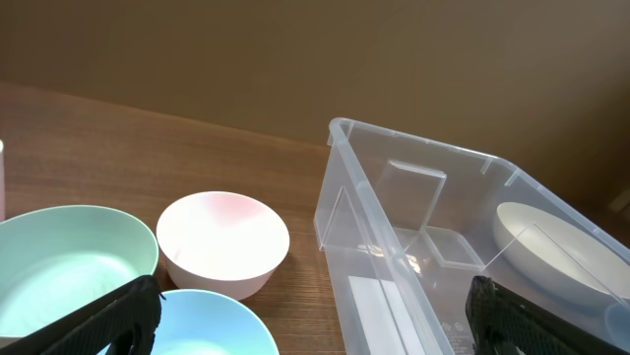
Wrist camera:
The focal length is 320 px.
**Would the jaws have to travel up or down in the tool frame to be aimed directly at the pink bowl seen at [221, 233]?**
To aim directly at the pink bowl seen at [221, 233], the end effector must shift, in its own frame, down.

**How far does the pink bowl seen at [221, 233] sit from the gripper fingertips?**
0.270 meters from the fingertips.

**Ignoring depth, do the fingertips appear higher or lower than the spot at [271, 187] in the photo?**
In the photo, the fingertips appear lower than the spot at [271, 187].

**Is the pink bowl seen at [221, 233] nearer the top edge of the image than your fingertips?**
Yes.

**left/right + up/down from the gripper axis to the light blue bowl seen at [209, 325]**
Move 0.080 meters left and 0.133 meters down.

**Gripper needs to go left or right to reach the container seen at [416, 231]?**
I'm going with right.

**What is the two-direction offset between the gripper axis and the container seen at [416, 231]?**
Move the gripper 0.151 meters right and 0.208 meters down.

